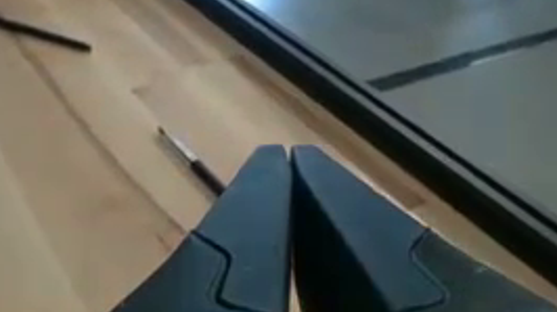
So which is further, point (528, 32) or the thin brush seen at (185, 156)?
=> point (528, 32)
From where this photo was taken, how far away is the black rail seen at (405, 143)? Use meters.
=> 0.38
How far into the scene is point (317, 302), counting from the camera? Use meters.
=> 0.09
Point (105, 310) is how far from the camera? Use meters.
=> 0.28
